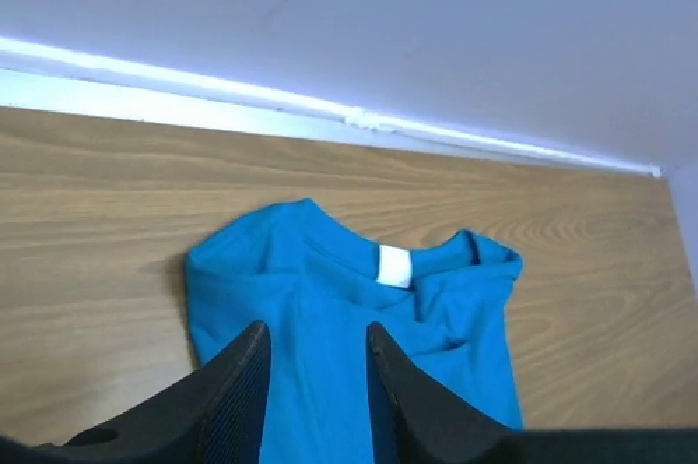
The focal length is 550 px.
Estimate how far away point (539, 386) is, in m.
0.417
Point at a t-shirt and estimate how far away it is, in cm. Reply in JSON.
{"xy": [286, 266], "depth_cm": 27.5}
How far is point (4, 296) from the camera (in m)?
0.204
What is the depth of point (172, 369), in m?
0.240
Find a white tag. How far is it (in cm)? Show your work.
Pixel: (395, 269)
Endpoints: (394, 285), (397, 247)
Span in the image = √((397 - 394)² + (285 - 247)²) = 38 px
Physical span ≈ 2.3 cm
Distance = focal length × physical span / span in the image = 550 × 2.3 / 38 = 33.3 cm
